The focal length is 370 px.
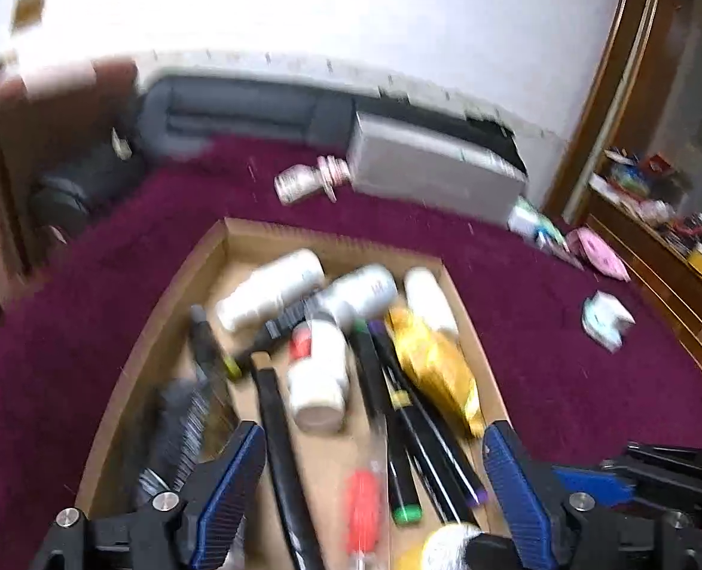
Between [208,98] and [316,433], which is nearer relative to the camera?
[316,433]

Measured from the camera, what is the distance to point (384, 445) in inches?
7.03

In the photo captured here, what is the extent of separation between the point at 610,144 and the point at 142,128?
198.9 cm

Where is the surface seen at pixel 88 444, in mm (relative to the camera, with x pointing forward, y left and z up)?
(144, 142, -78)

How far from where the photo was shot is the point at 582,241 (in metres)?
0.584

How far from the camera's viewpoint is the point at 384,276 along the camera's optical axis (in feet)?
0.939

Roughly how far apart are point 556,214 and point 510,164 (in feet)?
1.242

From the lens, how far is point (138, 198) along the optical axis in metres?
0.378

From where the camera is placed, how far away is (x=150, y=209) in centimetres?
36.3

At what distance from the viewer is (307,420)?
0.592 ft

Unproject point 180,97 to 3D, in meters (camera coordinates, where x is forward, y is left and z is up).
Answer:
(1.287, 0.715, 0.810)

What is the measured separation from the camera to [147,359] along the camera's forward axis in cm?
17.0

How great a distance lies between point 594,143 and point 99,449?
2.009 metres

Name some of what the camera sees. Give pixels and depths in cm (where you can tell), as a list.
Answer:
- cardboard box (154, 342): 17.9 cm
- clear tube (366, 518)

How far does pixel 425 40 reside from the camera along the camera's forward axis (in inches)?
56.64

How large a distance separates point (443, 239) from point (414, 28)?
148.5cm

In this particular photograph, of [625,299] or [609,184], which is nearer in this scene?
[625,299]

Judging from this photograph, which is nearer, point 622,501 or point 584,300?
point 622,501
